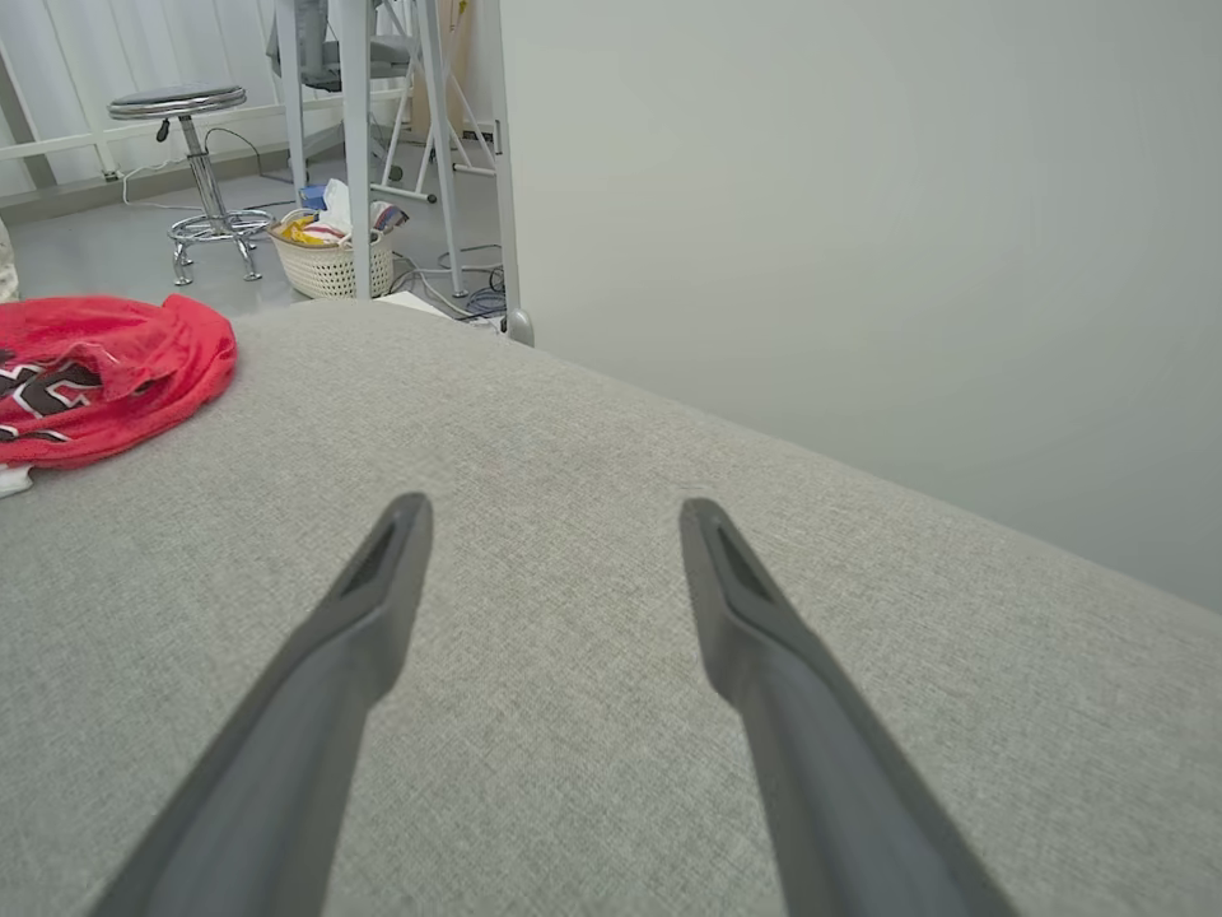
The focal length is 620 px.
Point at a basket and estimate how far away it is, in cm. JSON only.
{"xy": [316, 265], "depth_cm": 139.2}
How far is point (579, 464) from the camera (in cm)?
29.7
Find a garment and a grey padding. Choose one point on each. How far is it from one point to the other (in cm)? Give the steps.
Garment: pixel (119, 364), depth ~ 31.9 cm
Grey padding: pixel (181, 99), depth ~ 142.7 cm
Difference in the image plane ~ 99.3 cm
Depth difference = 142.7 - 31.9 = 110.8 cm
Straight-line distance = sqrt(difference in the image plane**2 + depth difference**2) = sqrt(99.3**2 + 110.8**2) = 148.8 cm
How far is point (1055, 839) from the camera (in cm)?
15.3
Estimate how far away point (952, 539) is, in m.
0.254
